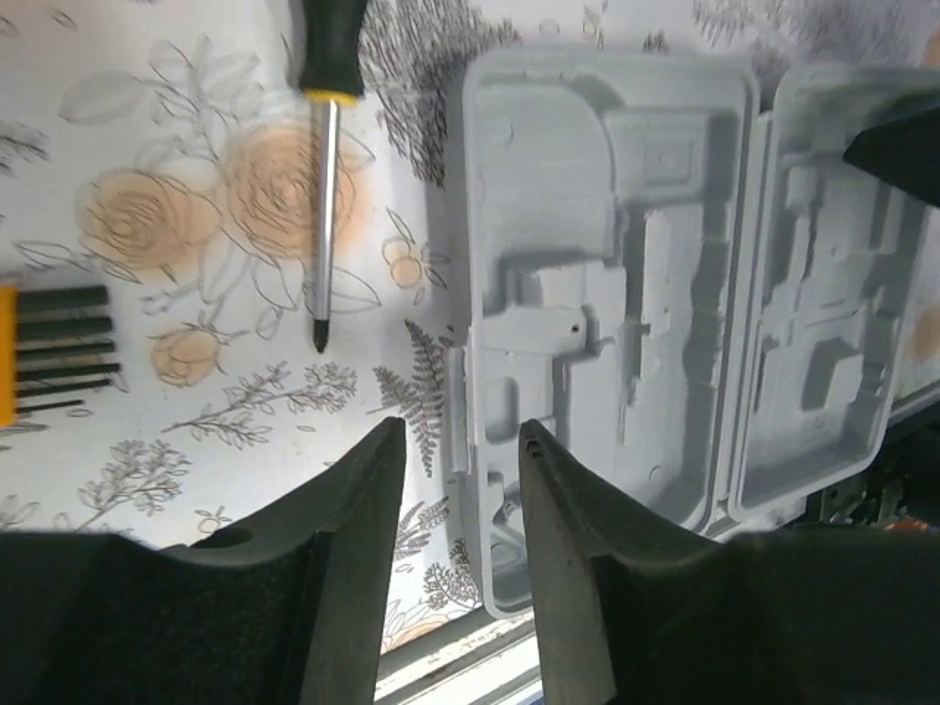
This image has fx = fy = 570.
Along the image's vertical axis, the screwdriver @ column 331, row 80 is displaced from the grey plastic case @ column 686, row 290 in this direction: up.
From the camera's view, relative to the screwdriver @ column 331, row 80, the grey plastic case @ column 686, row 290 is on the right.
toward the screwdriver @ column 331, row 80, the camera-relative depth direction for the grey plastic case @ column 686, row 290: closer
